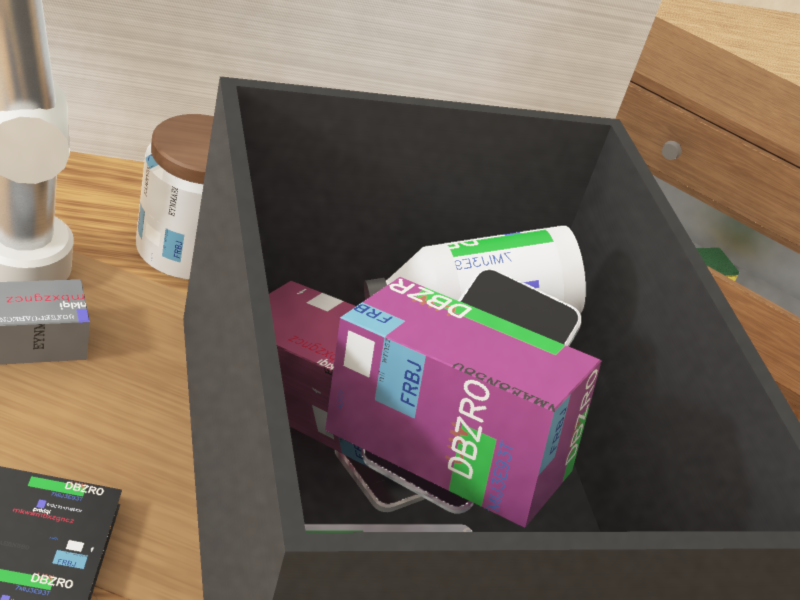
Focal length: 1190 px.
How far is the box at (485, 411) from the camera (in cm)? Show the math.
Actual span ~ 14.6 cm
Edge pixels: (336, 349), (577, 449)
Span in pixels = sqrt((577 - 336)**2 + (449 - 349)**2) = 261 px
Depth = focal length * actual span / span in pixels = 1190 * 14.6 / 261 = 66.6 cm
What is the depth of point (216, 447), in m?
0.724
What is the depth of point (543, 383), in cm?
62.0
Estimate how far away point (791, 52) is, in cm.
351.2
